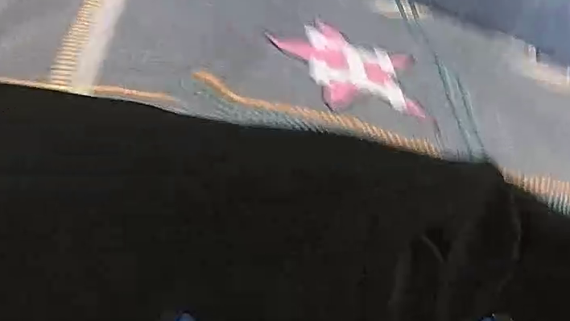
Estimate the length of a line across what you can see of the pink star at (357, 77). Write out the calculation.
Real size ≈ 9.1 cm
Edge pixels: (270, 42), (411, 99)
Size in pixels = √((411 - 270)² + (99 - 42)²) = 152 px
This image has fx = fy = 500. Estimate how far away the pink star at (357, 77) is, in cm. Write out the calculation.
Distance from the camera = focal length · real size / size in pixels = 500 · 9.1 / 152 = 29.9 cm
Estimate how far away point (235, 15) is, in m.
0.29
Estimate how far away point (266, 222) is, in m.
0.17
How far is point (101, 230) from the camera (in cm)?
14.4
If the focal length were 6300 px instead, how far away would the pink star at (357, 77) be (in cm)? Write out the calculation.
Distance from the camera = focal length · real size / size in pixels = 6300 · 9.1 / 152 = 377.2 cm
